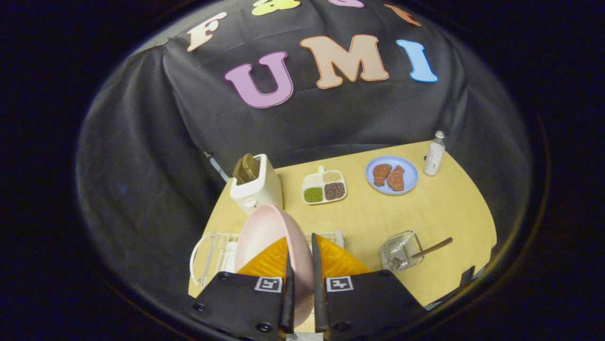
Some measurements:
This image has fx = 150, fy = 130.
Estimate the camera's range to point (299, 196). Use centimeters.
58 cm

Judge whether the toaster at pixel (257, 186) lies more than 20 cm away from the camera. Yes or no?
yes

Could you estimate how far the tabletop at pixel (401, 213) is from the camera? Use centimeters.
40 cm

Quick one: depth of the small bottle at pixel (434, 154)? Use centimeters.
39 cm

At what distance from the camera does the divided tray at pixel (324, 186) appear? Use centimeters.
57 cm

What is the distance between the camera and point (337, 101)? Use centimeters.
63 cm

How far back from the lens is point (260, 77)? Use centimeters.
54 cm

